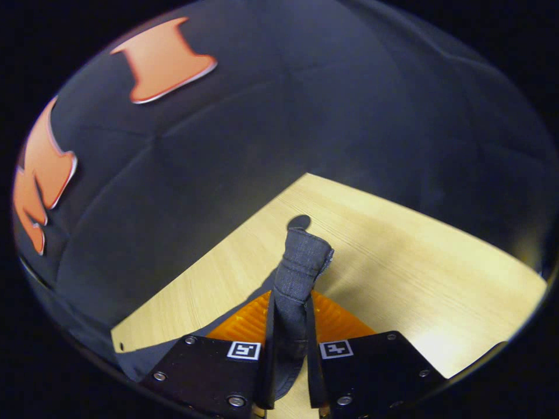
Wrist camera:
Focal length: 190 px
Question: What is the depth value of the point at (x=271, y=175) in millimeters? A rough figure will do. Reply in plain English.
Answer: It's about 466 millimetres away.

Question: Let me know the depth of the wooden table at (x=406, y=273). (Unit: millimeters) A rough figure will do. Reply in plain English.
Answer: I'd estimate 194 millimetres.

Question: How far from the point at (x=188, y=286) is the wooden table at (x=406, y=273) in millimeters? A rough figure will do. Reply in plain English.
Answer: Around 450 millimetres.

